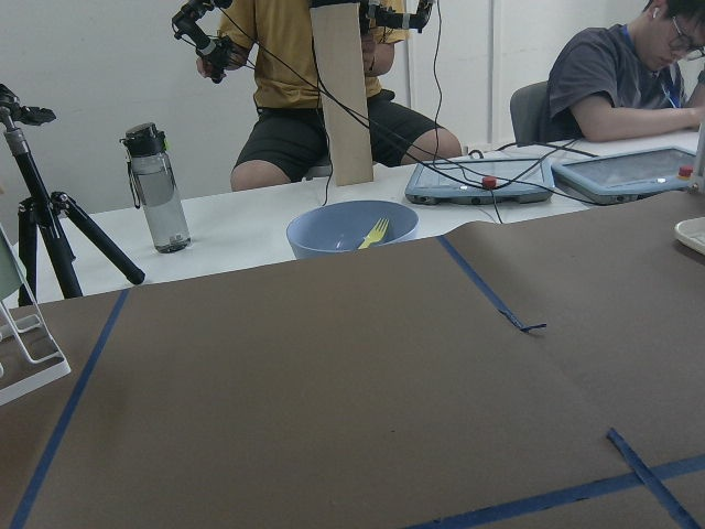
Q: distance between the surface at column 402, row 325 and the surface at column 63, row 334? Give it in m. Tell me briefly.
Looks like 0.359 metres.
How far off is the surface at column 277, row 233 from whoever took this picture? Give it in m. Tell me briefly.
The surface at column 277, row 233 sits about 1.009 metres away.
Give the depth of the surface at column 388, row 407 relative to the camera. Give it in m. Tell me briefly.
Its depth is about 0.397 metres.
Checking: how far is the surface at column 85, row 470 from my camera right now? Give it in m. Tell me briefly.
It's roughly 0.372 metres from the lens.
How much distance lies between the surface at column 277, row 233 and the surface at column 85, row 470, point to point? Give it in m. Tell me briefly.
I get 0.675 metres.
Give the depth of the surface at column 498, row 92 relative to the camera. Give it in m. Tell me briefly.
That's 2.548 metres.
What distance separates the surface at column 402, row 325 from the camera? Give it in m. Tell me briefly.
Maybe 0.493 metres.
